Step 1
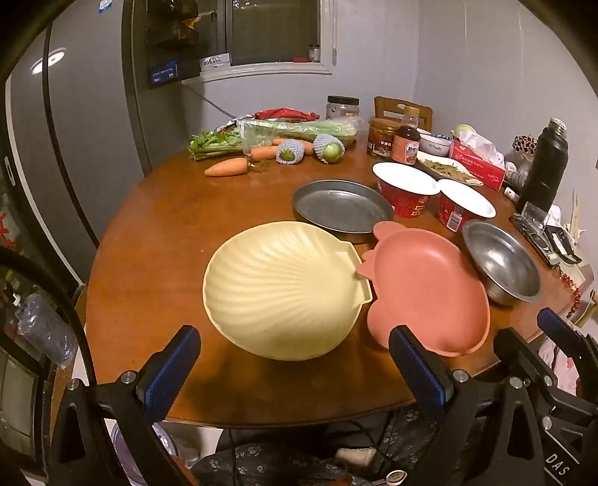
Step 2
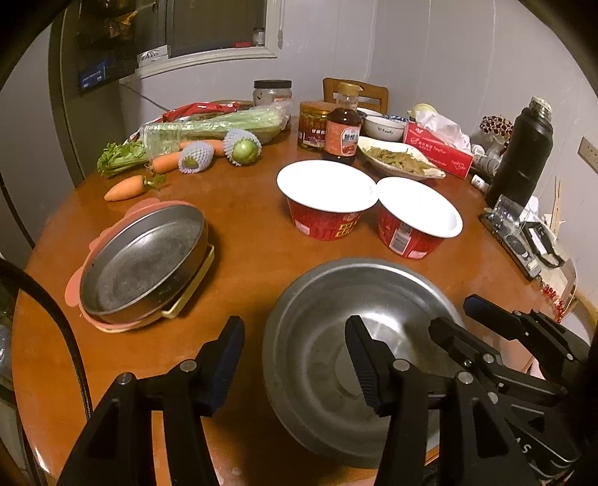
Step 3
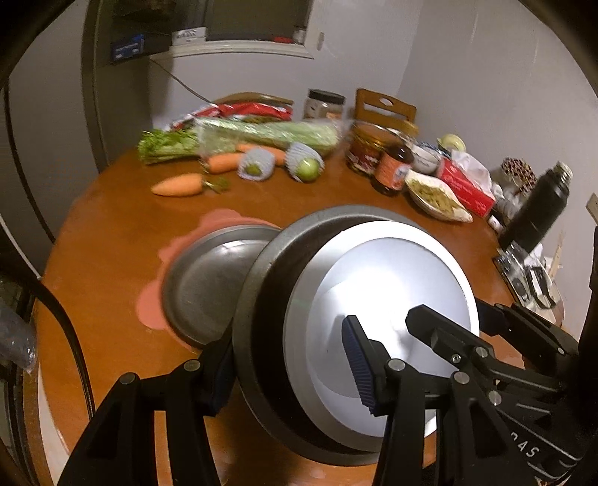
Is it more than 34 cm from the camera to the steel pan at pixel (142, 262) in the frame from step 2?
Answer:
No
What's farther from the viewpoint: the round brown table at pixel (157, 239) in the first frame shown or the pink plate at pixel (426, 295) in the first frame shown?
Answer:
The round brown table
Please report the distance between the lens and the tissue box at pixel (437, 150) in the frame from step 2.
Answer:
~41.3 cm
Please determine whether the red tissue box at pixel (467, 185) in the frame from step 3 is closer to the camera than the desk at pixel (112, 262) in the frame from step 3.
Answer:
No
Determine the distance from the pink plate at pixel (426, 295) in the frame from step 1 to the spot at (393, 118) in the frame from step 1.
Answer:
~138.2 cm
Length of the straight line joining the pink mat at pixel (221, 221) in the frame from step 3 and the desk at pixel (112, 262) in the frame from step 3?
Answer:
~15.4 cm
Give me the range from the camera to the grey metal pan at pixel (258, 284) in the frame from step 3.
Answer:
~10.0 cm
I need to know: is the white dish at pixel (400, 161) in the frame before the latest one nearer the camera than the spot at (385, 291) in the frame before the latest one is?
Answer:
No
